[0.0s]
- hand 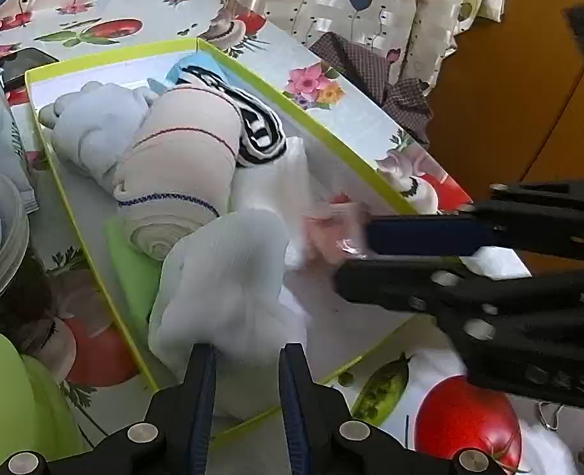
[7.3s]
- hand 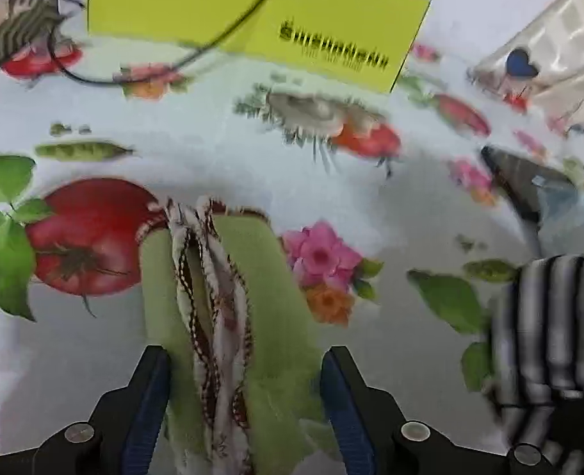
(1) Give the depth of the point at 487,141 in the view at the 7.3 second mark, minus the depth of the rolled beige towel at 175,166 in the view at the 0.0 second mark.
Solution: 7.6 in.
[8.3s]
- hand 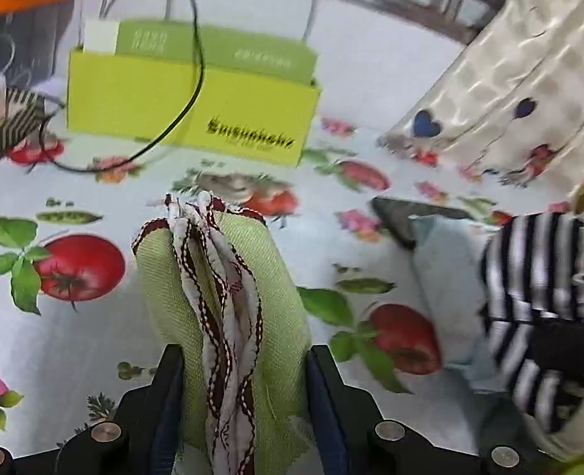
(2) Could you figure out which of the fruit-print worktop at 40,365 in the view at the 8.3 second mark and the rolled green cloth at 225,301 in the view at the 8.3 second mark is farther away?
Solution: The fruit-print worktop.
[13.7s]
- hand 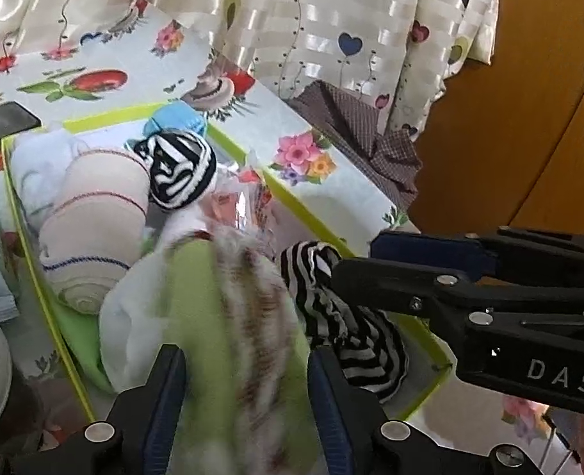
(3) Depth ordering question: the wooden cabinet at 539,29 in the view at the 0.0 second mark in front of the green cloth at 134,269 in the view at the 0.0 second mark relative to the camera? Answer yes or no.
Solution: No.
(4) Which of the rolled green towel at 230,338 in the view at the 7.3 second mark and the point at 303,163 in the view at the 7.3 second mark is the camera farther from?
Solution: The point at 303,163 in the view at the 7.3 second mark.
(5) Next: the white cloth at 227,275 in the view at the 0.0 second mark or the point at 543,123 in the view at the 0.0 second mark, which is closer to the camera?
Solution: The white cloth at 227,275 in the view at the 0.0 second mark.
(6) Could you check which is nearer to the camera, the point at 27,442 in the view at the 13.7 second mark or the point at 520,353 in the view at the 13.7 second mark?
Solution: The point at 520,353 in the view at the 13.7 second mark.
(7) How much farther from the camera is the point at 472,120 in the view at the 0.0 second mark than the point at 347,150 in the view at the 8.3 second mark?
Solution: 13.1 in.
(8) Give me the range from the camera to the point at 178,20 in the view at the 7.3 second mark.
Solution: 10.7 in.
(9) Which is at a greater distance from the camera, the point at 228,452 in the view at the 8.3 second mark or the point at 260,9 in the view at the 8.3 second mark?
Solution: The point at 260,9 in the view at the 8.3 second mark.
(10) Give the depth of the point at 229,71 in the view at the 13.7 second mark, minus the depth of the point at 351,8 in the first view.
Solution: -12.6 in.
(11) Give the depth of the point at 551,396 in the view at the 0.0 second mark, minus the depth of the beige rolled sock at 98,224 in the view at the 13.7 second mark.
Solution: -2.8 in.
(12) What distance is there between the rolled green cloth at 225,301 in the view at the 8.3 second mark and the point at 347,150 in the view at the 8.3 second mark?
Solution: 18.1 in.
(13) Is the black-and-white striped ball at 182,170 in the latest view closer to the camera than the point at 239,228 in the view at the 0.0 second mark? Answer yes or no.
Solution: No.
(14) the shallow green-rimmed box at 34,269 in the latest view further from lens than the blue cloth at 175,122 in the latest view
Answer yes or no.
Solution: No.
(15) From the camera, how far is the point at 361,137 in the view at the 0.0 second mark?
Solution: 11.6 in.
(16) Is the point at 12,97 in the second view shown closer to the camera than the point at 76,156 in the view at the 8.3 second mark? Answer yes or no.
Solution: Yes.
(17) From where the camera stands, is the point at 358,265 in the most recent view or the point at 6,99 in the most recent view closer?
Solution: The point at 358,265 in the most recent view.
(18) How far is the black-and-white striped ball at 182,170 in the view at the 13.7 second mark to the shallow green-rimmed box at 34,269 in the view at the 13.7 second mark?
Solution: 3.7 in.
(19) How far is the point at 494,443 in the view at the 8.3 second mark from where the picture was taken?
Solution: 8.3 in.
